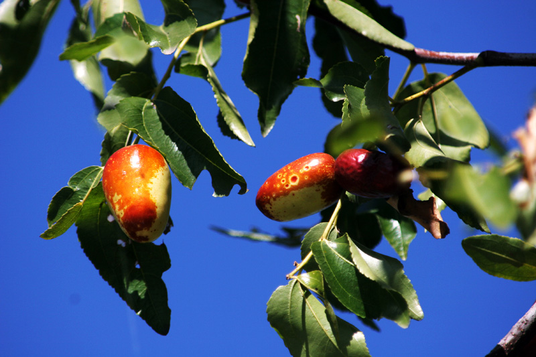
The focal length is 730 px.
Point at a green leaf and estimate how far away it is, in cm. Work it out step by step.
Position in the image: (126, 262)
Edges: (84, 203), (169, 329)
Size in the image = sqrt((169 - 84)**2 + (329 - 203)**2) = 152 px
True size ~ 4.8 cm
Depth = focal length * true size / size in the image = 730 * 4.8 / 152 = 23.1 cm
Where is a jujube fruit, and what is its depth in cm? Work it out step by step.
Position in the image: (138, 191)
Edges: (130, 145), (147, 241)
Size in the image = sqrt((147 - 130)**2 + (241 - 145)**2) = 97 px
True size ~ 2.7 cm
Depth = focal length * true size / size in the image = 730 * 2.7 / 97 = 20.3 cm
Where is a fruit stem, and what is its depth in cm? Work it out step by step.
Position in the image: (320, 240)
Edges: (287, 279), (342, 198)
Size in the image = sqrt((342 - 287)**2 + (279 - 198)**2) = 98 px
True size ~ 2.9 cm
Depth = focal length * true size / size in the image = 730 * 2.9 / 98 = 21.6 cm
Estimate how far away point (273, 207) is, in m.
0.217
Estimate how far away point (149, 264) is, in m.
0.231
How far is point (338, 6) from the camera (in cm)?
21.8
